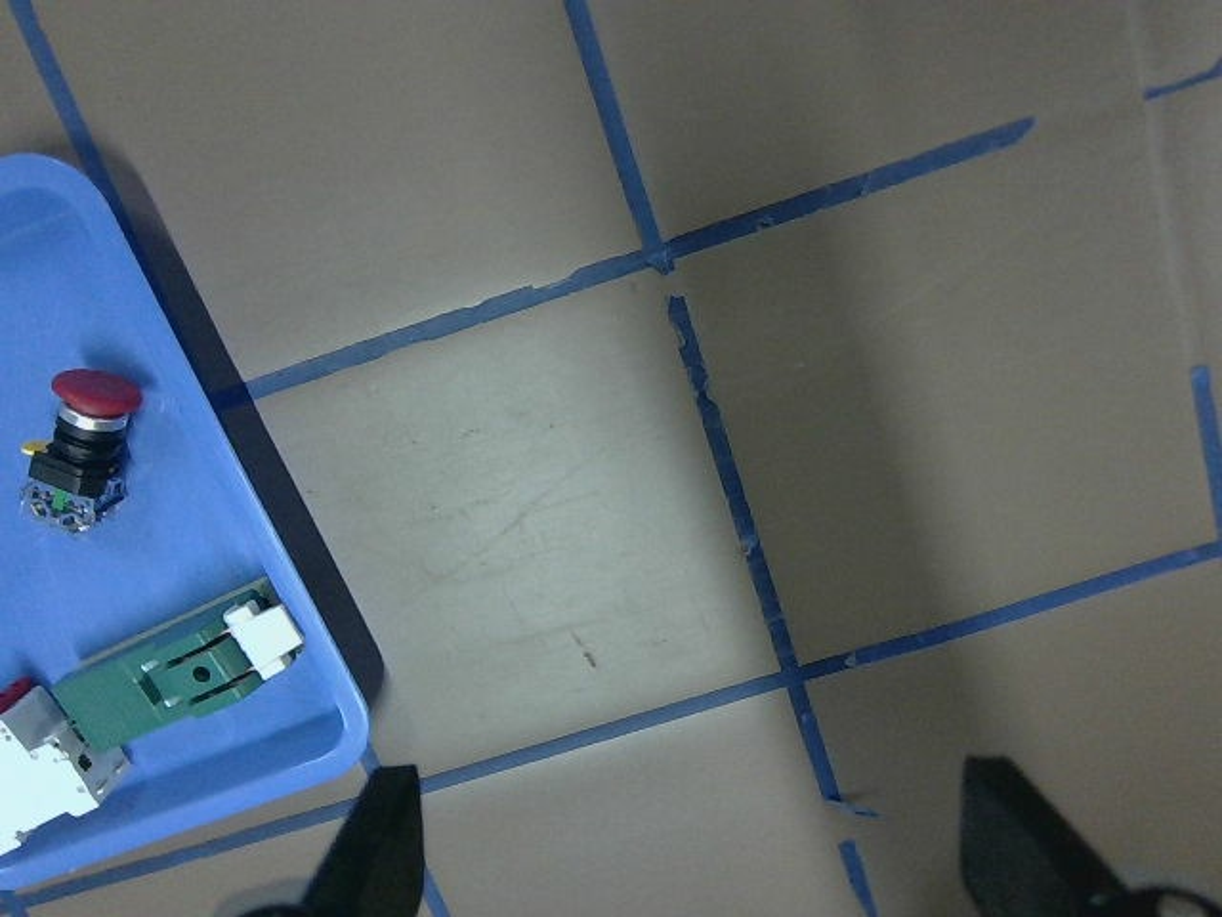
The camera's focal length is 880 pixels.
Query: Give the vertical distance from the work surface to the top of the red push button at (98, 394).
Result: Its top is 3.1 centimetres up.
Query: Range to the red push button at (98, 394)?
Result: 41.7 centimetres, roughly.
